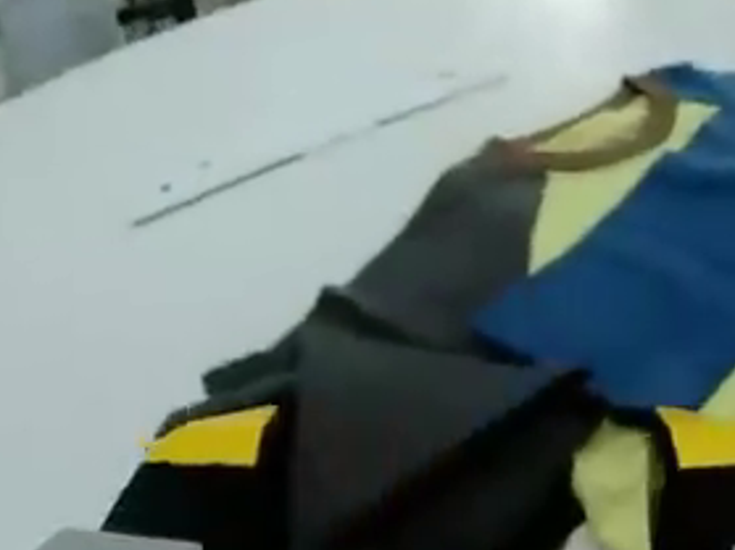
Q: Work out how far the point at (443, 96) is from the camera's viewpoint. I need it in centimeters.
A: 38.4 centimeters
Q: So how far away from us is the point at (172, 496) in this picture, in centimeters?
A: 8.5 centimeters
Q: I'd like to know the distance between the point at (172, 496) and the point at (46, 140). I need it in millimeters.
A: 577 millimeters
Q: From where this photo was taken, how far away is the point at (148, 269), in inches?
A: 11.8 inches
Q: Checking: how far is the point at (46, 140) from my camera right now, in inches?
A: 20.9 inches
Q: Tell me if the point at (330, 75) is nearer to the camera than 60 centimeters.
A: yep
